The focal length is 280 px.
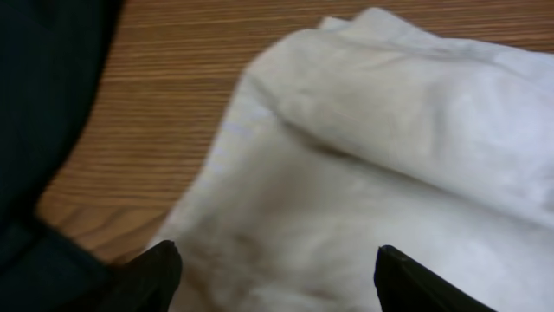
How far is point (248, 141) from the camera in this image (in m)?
0.186

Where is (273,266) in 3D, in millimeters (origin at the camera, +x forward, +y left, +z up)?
(173, 3, -68)

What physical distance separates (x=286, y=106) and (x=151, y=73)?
100mm

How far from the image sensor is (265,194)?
0.180 metres

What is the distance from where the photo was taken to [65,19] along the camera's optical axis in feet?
0.652

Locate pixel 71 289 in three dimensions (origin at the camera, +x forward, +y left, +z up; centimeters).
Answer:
(17.8, 13.2, -8.5)

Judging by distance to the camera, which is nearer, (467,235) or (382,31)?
(467,235)

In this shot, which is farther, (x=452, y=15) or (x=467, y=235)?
(x=452, y=15)

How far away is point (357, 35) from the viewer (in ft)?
0.621

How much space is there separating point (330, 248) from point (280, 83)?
0.111 metres

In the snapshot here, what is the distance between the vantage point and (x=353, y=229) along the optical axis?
172 mm

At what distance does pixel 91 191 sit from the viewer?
19.1 cm

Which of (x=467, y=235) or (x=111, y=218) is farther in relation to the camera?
(x=111, y=218)

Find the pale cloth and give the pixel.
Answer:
(372, 148)

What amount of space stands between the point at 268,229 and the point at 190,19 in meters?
0.159

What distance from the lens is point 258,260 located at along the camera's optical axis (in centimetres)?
17.4

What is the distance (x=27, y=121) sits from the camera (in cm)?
18.8

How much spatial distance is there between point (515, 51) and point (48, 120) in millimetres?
307
